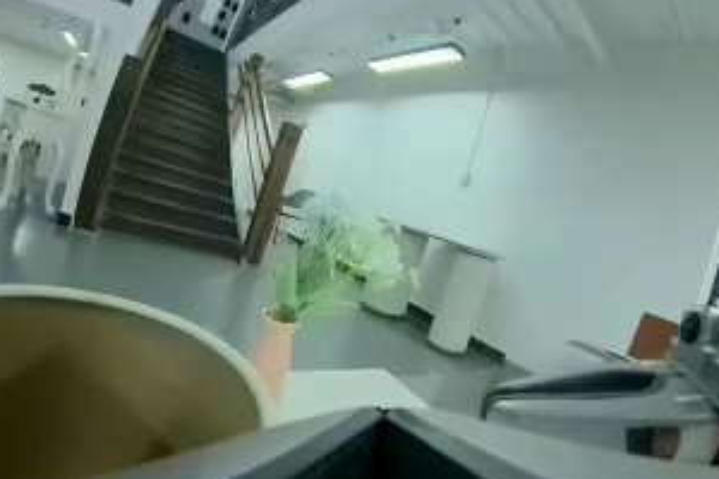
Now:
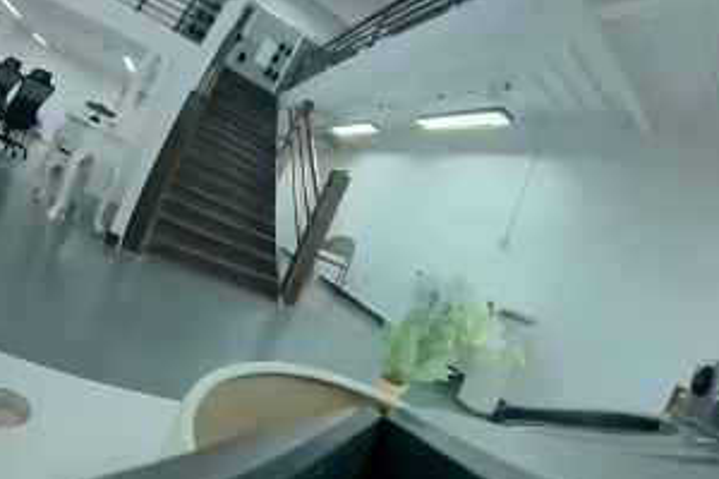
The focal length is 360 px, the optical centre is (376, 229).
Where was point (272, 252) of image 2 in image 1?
[231, 213]
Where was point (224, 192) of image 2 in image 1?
[176, 158]
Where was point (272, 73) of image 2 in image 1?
[219, 30]
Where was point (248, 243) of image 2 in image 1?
[205, 206]
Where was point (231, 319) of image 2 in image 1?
[195, 286]
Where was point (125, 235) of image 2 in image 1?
[76, 214]
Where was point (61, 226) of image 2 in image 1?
[12, 214]
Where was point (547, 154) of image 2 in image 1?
[503, 89]
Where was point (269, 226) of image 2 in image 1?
[226, 187]
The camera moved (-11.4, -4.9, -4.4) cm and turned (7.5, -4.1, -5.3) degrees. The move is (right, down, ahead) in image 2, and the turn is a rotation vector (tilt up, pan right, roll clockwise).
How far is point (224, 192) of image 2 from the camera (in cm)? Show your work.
In image 1: (176, 158)
Lens distortion: too large to triangulate
Depth by eye ≈ 344.0 cm
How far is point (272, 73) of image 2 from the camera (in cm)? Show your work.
In image 1: (219, 30)
Lens distortion: too large to triangulate
Depth by eye ≈ 611.4 cm
